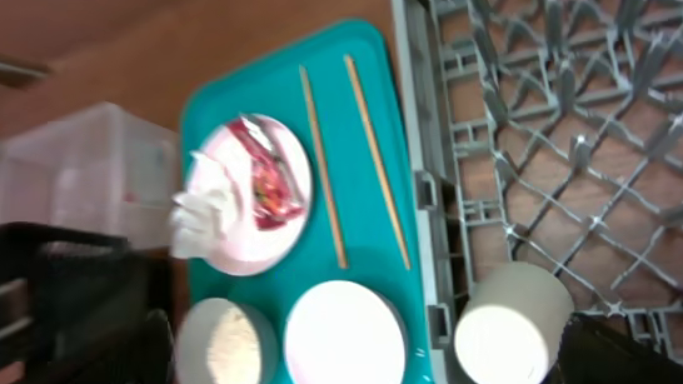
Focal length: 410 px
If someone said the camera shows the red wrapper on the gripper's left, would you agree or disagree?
Agree.
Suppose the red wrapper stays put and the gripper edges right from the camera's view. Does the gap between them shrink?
No.
